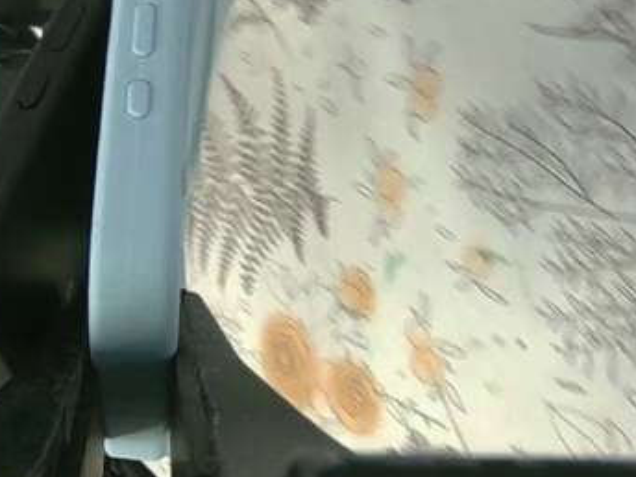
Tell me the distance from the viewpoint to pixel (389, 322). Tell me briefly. The photo places pixel (389, 322) at a depth of 28.6 cm.
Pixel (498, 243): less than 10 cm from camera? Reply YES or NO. NO
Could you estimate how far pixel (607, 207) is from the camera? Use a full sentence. Relative to the camera, pixel (607, 207) sits at a depth of 21.8 cm.
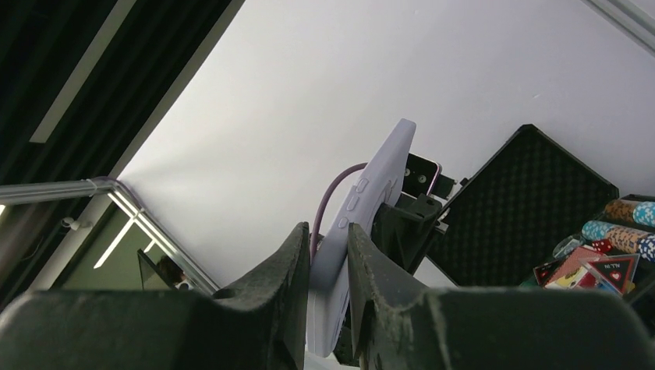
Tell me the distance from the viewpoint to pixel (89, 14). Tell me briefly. The photo places pixel (89, 14) at a depth of 177.1 cm.
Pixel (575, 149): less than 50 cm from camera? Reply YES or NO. NO
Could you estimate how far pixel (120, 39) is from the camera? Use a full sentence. Relative to the camera, pixel (120, 39) sits at a depth of 199.1 cm.
